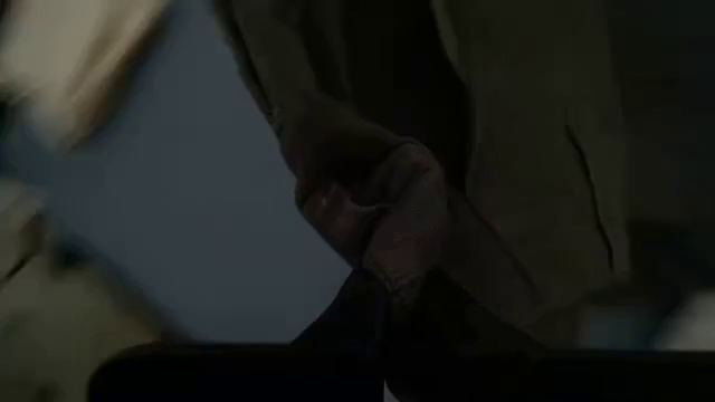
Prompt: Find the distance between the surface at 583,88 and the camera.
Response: About 197 millimeters

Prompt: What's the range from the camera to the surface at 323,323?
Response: About 64 millimeters

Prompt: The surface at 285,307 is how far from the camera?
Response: About 260 millimeters

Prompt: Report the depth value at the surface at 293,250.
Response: About 261 millimeters

